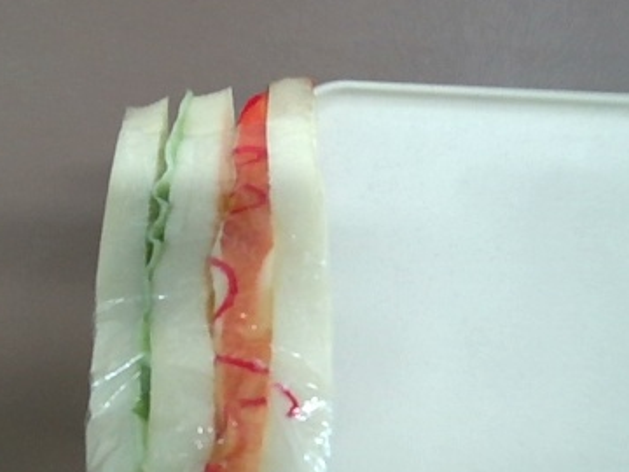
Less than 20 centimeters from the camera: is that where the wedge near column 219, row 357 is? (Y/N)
Y.
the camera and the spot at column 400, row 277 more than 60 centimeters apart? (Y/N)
N.
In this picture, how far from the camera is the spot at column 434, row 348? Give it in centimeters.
About 34.1 centimeters.
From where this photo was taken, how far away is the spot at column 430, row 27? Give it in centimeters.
About 32.4 centimeters.
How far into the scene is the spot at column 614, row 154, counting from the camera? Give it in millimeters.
About 327 millimeters.
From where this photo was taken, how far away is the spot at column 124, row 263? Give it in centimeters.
About 14.9 centimeters.
